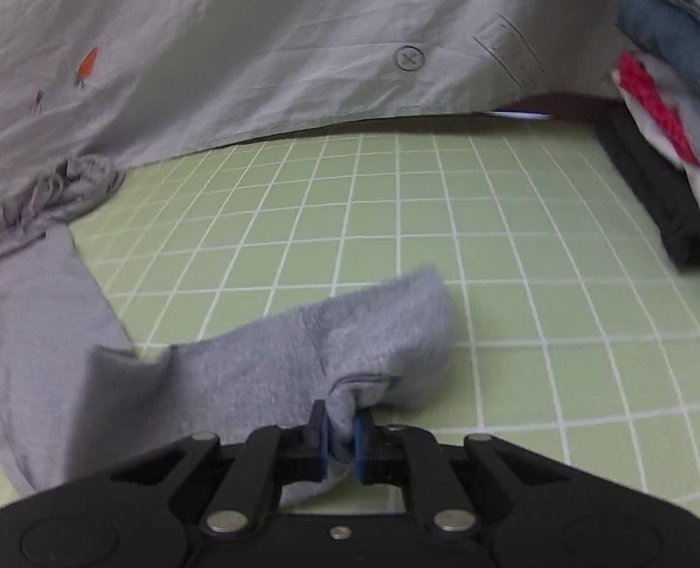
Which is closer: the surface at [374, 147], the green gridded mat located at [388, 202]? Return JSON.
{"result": "green gridded mat located at [388, 202]"}
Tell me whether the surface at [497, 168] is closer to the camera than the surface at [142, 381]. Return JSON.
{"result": false}
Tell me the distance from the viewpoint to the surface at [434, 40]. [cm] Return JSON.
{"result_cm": 31.8}
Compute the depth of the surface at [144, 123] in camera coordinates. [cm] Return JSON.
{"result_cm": 44.3}
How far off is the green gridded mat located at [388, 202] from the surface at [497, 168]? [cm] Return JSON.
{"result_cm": 11.1}
